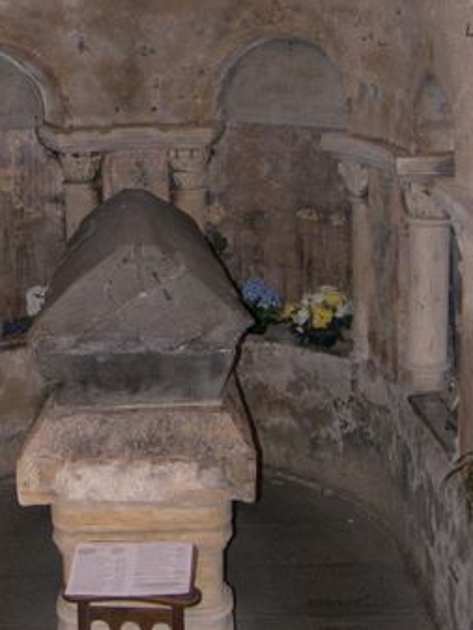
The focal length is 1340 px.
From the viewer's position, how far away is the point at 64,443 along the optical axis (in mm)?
6619

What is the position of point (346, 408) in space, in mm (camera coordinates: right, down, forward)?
(838, 709, 10398)

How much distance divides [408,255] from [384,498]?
1863 millimetres

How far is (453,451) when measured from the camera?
835 cm

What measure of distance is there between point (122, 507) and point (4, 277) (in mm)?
4732

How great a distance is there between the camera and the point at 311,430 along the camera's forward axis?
1075cm

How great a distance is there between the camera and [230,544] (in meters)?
9.67

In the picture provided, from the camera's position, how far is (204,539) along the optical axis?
6.82m

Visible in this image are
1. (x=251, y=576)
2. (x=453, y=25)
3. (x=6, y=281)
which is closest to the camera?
(x=453, y=25)

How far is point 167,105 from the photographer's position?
34.5ft

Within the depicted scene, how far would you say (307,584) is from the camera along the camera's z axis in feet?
29.9

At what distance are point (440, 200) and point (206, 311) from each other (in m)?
2.20

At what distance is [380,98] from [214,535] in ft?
12.5

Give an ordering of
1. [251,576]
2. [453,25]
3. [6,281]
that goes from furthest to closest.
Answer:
[6,281] > [251,576] > [453,25]

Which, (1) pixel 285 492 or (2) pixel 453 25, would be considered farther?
(1) pixel 285 492

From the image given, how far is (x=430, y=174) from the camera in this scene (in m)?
8.60

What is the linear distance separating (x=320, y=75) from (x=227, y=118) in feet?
3.06

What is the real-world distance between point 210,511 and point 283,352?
4.19 meters

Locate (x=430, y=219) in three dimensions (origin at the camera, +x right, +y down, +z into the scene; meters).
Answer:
(1.29, -0.64, 9.01)

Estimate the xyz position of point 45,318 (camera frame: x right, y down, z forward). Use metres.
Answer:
(-0.94, 0.02, 6.60)

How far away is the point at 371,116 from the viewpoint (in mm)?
9544

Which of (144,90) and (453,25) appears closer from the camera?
(453,25)

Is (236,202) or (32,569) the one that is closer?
(32,569)
